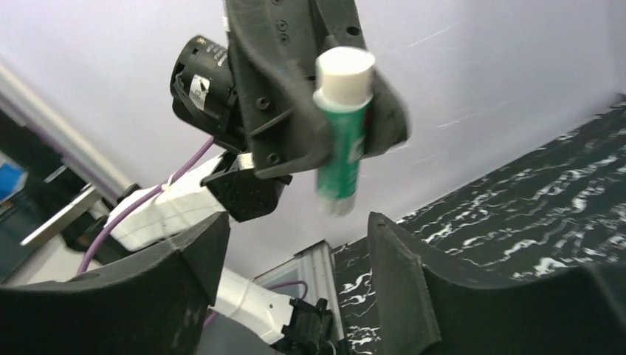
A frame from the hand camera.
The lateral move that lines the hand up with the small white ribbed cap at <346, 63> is 1.9 centimeters to the right.
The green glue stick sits 6.4 centimeters from the gripper's fingertips.
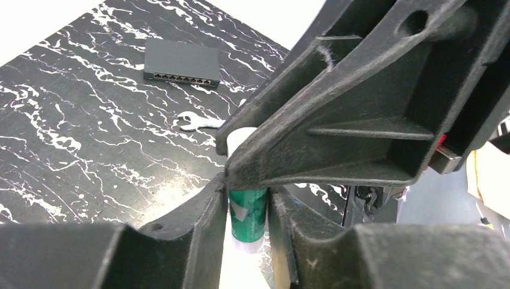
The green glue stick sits 3.1 centimeters from the gripper's fingertips.
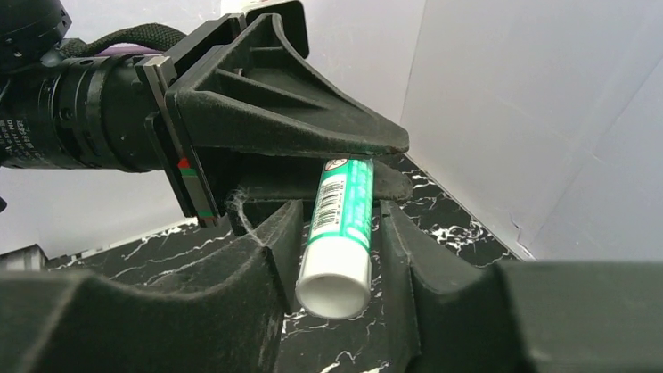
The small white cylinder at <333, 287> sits 5.1 centimeters from the gripper's fingertips.
